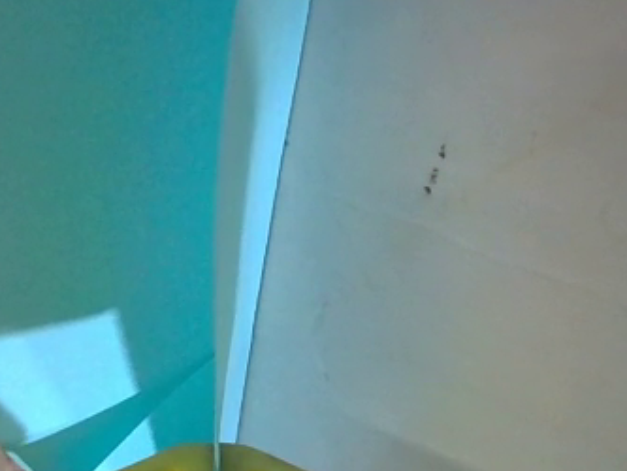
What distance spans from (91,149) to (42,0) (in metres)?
0.020

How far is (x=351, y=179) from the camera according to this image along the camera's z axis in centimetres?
9.7

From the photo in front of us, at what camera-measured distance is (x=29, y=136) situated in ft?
0.278

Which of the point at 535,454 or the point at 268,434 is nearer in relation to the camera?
the point at 535,454

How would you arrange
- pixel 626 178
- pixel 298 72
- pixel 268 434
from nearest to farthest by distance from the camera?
pixel 626 178 → pixel 298 72 → pixel 268 434

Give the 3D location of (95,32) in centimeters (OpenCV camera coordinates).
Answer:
(-2.5, -2.3, 8.1)

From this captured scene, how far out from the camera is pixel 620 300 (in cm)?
7.7

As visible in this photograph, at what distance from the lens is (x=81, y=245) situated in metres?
0.097

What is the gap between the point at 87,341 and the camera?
0.351 ft

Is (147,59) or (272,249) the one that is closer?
(147,59)

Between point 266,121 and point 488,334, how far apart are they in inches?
1.51

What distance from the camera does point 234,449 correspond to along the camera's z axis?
0.088 m

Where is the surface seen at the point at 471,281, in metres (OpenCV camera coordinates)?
(0.018, 0.005, 0.089)

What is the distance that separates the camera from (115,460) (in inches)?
4.89

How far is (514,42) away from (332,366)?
0.057 metres

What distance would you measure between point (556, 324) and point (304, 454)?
0.059 metres

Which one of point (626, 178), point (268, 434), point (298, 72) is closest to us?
point (626, 178)

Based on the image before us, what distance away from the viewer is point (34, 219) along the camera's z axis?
0.299 ft

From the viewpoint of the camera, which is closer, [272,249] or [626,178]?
[626,178]

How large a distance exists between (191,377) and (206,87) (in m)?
0.052

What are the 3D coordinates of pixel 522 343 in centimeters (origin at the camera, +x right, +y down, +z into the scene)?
(2.3, 1.2, 8.7)

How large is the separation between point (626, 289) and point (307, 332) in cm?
5.1

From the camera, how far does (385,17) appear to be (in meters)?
0.084
